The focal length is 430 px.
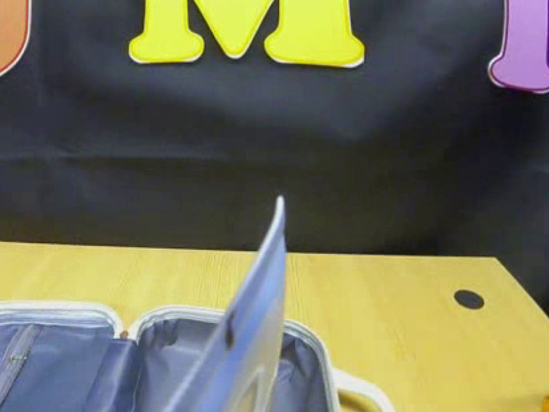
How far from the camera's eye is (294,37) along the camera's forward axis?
53.1 cm

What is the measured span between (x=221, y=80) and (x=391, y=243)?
397mm

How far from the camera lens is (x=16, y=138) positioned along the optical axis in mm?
553

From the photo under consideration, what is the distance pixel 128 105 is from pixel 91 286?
11.64 inches

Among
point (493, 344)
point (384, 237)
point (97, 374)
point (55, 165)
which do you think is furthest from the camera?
point (384, 237)

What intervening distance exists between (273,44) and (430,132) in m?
0.269

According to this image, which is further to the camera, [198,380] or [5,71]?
[5,71]

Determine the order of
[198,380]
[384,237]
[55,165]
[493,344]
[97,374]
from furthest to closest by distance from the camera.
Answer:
[384,237] > [55,165] > [493,344] > [97,374] > [198,380]

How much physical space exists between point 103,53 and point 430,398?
0.646 metres

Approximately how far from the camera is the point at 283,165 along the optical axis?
0.613 metres

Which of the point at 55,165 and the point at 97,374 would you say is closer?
the point at 97,374

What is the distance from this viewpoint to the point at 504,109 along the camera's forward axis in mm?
589

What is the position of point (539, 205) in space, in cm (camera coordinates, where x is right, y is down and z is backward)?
(47.7, -1.6, -65.0)

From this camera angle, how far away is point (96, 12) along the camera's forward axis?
49.9cm

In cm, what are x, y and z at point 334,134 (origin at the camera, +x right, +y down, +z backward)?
(8.8, -11.6, -59.6)

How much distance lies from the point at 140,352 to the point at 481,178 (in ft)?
1.926

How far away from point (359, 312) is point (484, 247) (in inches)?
12.19

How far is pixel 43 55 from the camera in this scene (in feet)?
1.681

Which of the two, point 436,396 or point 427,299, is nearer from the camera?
point 436,396

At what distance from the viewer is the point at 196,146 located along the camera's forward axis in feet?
1.931

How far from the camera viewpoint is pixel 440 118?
23.35 inches

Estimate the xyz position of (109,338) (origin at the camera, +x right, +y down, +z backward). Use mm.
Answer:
(-160, 148, -373)

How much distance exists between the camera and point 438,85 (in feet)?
1.866
